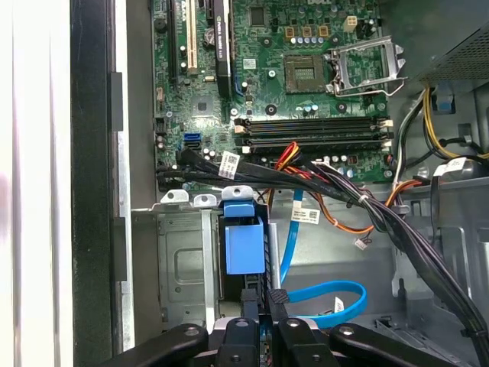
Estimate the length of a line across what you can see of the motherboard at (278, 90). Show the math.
Real size ≈ 22.7 cm
Edges: (154, 90), (375, 90)
Apparent size = 375 − 154 = 221 px
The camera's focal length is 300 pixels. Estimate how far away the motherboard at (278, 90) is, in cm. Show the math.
Depth = focal length × real size / apparent size = 300 × 22.7 / 221 = 30.8 cm
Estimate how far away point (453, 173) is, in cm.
23.1
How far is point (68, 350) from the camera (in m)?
0.14
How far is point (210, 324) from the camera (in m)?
0.16
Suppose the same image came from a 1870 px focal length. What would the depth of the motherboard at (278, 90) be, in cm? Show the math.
Depth = focal length × real size / apparent size = 1870 × 22.7 / 221 = 192.1 cm
